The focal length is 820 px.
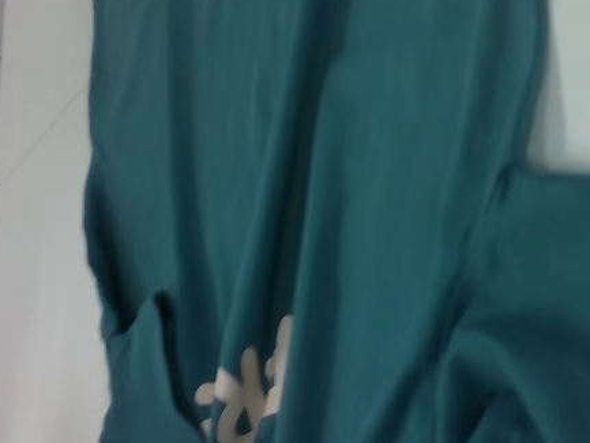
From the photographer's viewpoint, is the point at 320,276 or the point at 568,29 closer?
the point at 568,29

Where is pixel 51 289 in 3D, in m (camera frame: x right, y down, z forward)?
(-0.221, 0.062, 0.778)

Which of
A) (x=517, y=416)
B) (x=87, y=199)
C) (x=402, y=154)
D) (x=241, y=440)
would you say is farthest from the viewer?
(x=87, y=199)

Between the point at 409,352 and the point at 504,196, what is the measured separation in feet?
0.244

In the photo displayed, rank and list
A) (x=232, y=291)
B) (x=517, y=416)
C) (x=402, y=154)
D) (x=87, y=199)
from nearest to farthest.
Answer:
(x=517, y=416) → (x=402, y=154) → (x=232, y=291) → (x=87, y=199)

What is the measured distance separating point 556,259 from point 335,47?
7.03 inches

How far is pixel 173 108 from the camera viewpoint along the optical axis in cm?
57.1

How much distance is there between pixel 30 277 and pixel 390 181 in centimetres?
57.1

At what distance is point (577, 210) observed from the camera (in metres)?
0.274

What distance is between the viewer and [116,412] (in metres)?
0.554

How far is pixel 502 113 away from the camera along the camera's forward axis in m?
0.309

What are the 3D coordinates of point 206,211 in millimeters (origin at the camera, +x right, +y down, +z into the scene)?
(-55, -6, 523)

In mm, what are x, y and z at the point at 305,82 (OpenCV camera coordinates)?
(5, -69, 408)

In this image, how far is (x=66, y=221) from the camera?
2.531ft

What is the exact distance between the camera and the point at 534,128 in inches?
11.78

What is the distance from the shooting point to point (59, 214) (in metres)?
0.791

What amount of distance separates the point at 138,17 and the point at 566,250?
19.19 inches

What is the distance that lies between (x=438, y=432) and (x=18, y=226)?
70.2 centimetres

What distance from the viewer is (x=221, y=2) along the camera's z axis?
1.801 feet

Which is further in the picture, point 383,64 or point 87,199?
point 87,199

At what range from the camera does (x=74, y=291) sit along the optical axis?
28.49 inches

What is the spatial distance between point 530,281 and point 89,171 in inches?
19.11

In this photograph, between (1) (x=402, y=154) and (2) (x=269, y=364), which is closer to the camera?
(1) (x=402, y=154)
